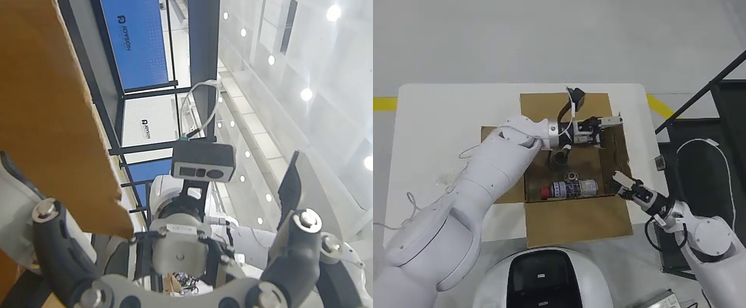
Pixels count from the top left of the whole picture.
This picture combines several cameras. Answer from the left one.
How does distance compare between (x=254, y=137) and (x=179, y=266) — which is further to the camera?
(x=254, y=137)

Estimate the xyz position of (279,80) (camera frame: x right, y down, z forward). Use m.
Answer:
(2.175, -1.717, 5.374)

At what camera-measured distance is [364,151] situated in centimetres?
428.7

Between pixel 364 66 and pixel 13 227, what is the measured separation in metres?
5.017

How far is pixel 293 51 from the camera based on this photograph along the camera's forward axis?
4.744 m

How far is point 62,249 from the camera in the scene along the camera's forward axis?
0.074 metres

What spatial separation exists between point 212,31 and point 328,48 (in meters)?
4.597

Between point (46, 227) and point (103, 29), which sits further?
point (103, 29)

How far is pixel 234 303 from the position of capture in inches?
2.31

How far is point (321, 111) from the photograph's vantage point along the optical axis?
15.531 ft

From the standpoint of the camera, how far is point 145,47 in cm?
275.0

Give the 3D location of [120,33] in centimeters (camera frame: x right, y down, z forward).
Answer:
(-75.8, -139.0, 257.9)

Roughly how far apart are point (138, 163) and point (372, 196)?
4.424 metres

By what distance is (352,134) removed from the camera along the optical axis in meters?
4.315

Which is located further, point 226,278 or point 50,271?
point 226,278

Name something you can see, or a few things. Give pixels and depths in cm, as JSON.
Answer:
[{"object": "high white ceiling", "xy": [370, 44], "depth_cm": 356.2}, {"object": "blue perforated wall panel", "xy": [131, 4], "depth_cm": 239.1}]

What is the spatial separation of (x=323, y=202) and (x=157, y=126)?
11.338ft

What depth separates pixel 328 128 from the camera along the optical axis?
473.2 cm
